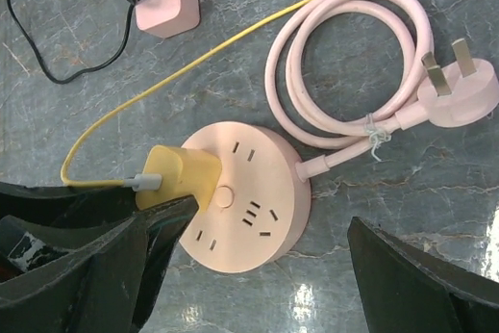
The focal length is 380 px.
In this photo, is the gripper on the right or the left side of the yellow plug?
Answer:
right
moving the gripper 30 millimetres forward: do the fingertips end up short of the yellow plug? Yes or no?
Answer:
yes
